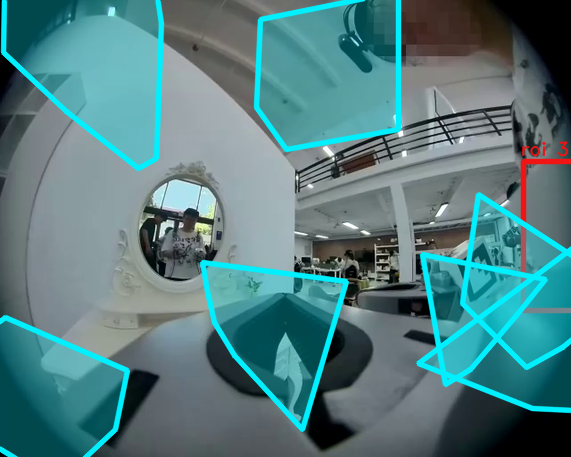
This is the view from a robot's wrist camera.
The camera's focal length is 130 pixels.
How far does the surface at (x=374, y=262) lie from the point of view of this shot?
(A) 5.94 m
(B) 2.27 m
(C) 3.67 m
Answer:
(A) 5.94 m
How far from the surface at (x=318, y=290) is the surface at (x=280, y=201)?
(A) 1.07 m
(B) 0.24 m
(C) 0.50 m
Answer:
(A) 1.07 m
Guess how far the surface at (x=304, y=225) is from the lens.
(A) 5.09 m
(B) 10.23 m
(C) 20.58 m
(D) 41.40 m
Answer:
(A) 5.09 m
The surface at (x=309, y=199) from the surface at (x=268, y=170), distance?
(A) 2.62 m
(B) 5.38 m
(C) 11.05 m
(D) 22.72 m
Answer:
(A) 2.62 m
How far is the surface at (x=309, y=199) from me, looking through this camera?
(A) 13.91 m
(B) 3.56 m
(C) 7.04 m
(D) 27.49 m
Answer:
(B) 3.56 m
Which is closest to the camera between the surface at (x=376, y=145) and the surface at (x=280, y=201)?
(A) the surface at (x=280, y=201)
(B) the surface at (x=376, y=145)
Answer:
(A) the surface at (x=280, y=201)
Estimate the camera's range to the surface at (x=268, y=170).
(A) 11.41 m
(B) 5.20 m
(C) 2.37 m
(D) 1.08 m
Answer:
(D) 1.08 m
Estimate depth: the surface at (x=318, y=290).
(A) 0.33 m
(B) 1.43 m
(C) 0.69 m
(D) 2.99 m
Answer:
(B) 1.43 m
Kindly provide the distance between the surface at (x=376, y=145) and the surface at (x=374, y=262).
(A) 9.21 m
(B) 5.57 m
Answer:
(B) 5.57 m
